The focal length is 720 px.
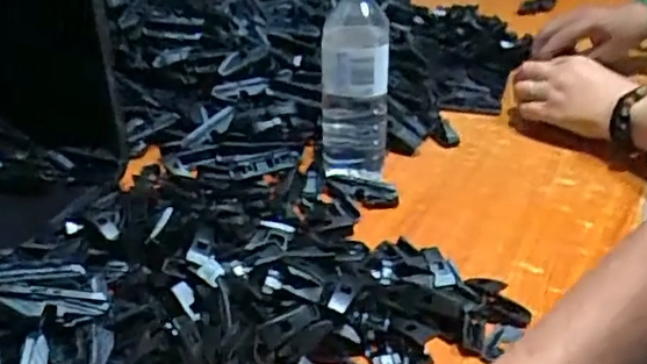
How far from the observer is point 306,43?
980 millimetres

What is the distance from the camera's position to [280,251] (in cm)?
56.6

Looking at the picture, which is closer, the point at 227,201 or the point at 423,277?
the point at 423,277

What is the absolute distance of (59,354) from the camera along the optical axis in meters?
0.445

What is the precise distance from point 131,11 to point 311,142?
0.333 m

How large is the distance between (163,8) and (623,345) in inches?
30.56

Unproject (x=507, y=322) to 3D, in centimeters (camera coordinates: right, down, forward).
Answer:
(13.4, 10.4, 56.8)

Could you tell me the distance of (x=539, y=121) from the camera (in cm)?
83.8

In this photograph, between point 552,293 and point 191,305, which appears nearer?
point 191,305

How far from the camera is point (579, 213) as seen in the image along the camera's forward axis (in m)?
0.726

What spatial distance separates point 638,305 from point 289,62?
58.4 cm

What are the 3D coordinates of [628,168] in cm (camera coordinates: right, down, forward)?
(30.6, -1.5, 78.2)

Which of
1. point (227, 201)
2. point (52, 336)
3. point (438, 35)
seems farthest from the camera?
point (438, 35)

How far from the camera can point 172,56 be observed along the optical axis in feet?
2.884

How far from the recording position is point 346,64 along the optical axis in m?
0.685

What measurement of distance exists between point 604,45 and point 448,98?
0.789 ft

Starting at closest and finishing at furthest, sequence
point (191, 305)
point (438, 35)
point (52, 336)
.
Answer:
point (52, 336) → point (191, 305) → point (438, 35)

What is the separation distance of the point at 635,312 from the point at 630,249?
4.3cm

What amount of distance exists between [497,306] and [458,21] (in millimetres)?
649

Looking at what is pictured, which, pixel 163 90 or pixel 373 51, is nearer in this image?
pixel 373 51

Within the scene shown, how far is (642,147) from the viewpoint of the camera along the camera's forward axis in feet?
2.549

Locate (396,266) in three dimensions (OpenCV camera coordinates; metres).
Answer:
(0.057, 0.068, 0.604)

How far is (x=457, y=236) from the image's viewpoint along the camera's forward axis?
0.683m
